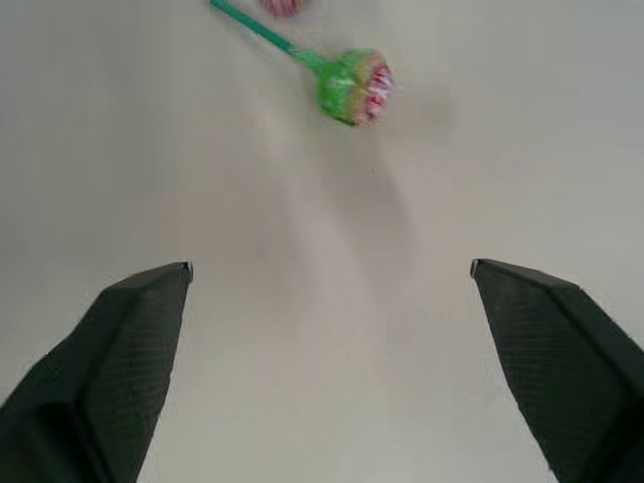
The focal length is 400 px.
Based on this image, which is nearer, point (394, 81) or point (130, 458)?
point (130, 458)

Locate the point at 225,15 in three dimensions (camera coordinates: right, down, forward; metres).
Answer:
(-0.035, -0.086, 0.151)

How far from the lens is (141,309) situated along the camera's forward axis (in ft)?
0.24

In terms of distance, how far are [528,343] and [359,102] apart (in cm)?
10.0

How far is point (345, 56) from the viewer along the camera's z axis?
0.475 feet

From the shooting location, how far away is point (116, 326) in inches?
2.59

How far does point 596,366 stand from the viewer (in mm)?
61

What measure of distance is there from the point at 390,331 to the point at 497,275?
0.191 ft

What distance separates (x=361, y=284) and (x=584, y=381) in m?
0.09

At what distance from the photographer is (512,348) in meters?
0.08

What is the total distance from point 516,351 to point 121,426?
7.6cm

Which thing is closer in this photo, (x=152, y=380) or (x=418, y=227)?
(x=152, y=380)

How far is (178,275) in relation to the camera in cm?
9.6

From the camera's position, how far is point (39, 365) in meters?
0.06

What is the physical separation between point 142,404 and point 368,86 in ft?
0.40

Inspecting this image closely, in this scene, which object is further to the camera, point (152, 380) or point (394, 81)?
point (394, 81)

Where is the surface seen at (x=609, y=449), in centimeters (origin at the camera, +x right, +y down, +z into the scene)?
(4.5, 3.2, 6.0)

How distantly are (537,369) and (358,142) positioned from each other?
104mm

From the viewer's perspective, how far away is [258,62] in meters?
0.15

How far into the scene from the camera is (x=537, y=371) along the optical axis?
0.245ft

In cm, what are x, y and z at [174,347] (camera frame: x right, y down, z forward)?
(-3.3, 2.5, 9.2)
